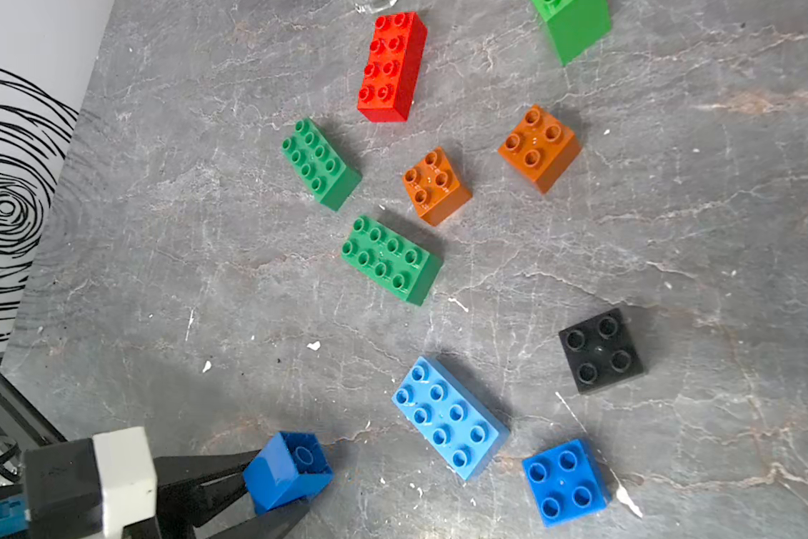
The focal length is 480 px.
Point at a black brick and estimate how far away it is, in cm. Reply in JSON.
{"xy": [600, 349], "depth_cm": 23.4}
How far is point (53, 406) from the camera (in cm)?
51.3
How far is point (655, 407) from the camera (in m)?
0.237
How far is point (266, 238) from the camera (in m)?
0.390
